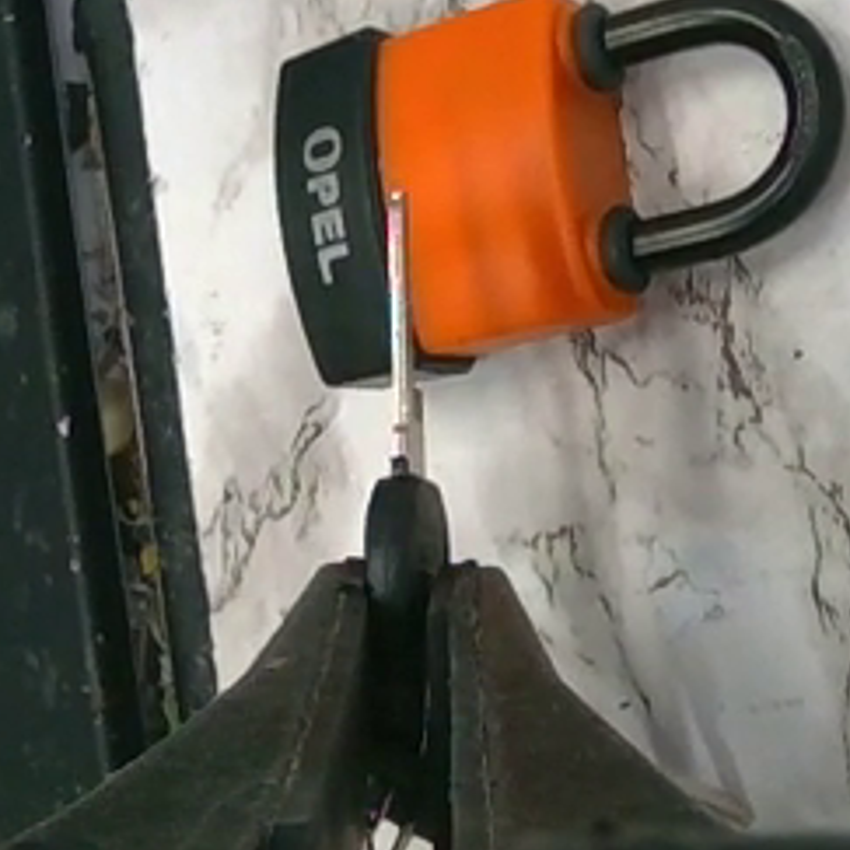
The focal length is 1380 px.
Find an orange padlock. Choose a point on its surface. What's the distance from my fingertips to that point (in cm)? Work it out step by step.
Where the fingertips would meet: at (425, 599), depth ≈ 14.9 cm
Orange padlock: at (480, 113), depth ≈ 16.7 cm
Forward = object depth − fingertip depth = 16.7 − 14.9 = 1.8 cm
Right of the fingertips ≈ 0.6 cm
Down from the fingertips ≈ -5.7 cm
Distance = √(forward² + right² + down²) = √(1.8² + 0.6² + (-5.7)²) = 6.0 cm
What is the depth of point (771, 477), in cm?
16.8
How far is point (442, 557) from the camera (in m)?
0.145
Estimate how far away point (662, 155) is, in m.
0.176
